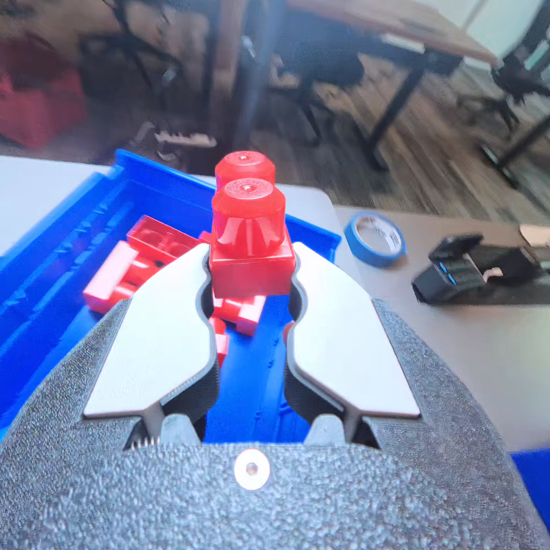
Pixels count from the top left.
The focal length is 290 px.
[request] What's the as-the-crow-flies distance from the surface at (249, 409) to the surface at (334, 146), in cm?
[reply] Approximately 209.5 cm.
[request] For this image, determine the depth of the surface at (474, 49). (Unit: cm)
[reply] The surface at (474, 49) sits about 140.1 cm away.
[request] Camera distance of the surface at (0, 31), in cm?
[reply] Depth: 164.7 cm.
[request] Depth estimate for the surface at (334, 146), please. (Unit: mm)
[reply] Its depth is about 2040 mm.
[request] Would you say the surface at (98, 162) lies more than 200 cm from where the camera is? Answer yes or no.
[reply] no
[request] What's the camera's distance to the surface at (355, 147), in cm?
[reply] Roughly 211.1 cm.
